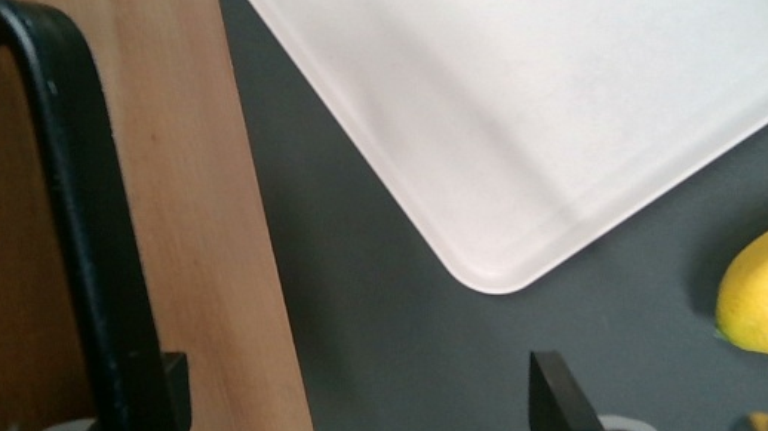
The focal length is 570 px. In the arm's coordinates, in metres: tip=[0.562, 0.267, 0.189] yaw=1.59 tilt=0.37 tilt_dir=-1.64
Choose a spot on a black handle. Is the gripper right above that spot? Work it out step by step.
Black handle: at (46, 42)
Where the gripper would land: (501, 219)
Error right in the picture ≈ -0.030 m
Error up in the picture ≈ 0.082 m
Picture right, in the arm's axes = (cos(yaw), sin(yaw)) = (cos(1.59), sin(1.59)) = (-0.019, 1.000)
Picture up, in the arm's axes = (-sin(yaw), cos(yaw)) = (-1.000, -0.019)
Move = error right · picture right + error up · picture up = -0.030 · (-0.019, 1.000) + 0.082 · (-1.000, -0.019) = (-0.081, -0.032) m
New position = tip + move = (0.562, 0.267) + (-0.081, -0.032) = (0.481, 0.235) m
Distance to move = √((-0.081)² + (-0.032)²) = 0.087 m
Lined up (within 0.02 m)? 0.087 ≥ 0.02, so no
